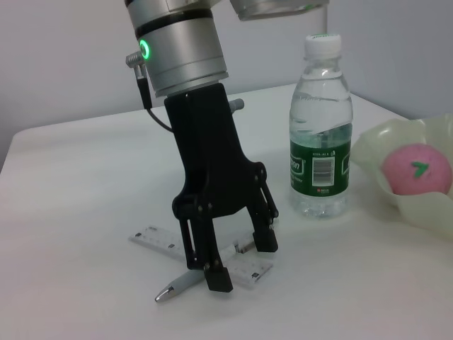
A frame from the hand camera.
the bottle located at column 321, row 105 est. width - 6 centimetres.
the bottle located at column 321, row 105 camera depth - 39 centimetres.
